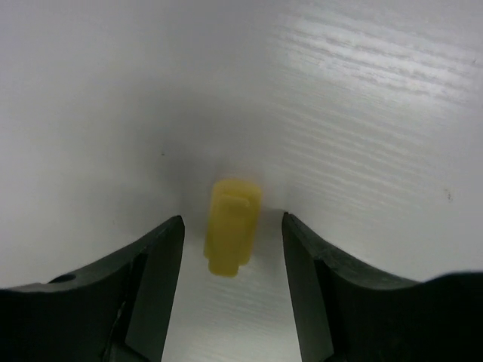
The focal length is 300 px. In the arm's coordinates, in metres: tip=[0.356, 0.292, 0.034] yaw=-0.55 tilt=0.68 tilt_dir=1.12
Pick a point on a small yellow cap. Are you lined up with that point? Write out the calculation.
Small yellow cap: at (232, 225)
Spot straight below the gripper: (232, 221)
Offset right in the picture ≈ 0.001 m
Offset up in the picture ≈ 0.002 m
Picture right, in the arm's axes = (cos(yaw), sin(yaw)) = (cos(-0.55), sin(-0.55)) = (0.853, -0.523)
Picture up, in the arm's axes = (-sin(yaw), cos(yaw)) = (0.523, 0.853)
Move = offset right × picture right + offset up × picture up = 0.001 × (0.853, -0.523) + 0.002 × (0.523, 0.853) = (0.002, 0.001) m
Goal = tip + move = (0.356, 0.292) + (0.002, 0.001) = (0.358, 0.293) m
Distance to move = √(0.002² + 0.001²) = 0.002 m
Lined up (within 0.02 m)? 0.002 < 0.02, so yes
